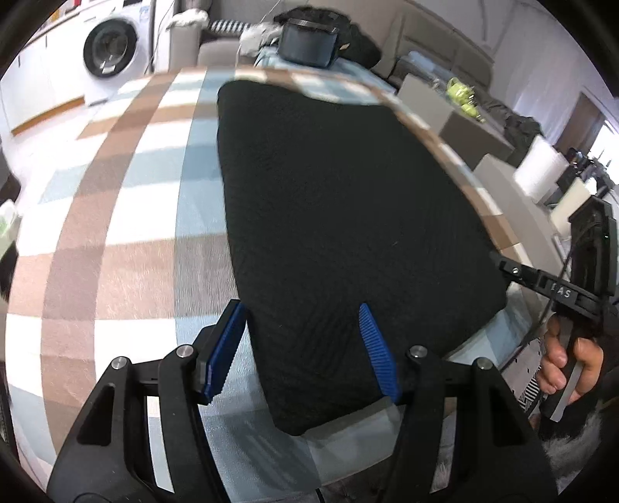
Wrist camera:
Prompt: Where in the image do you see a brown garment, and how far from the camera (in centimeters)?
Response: I'd need a view that shows the brown garment, and this one doesn't.

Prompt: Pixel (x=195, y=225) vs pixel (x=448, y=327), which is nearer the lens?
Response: Pixel (x=448, y=327).

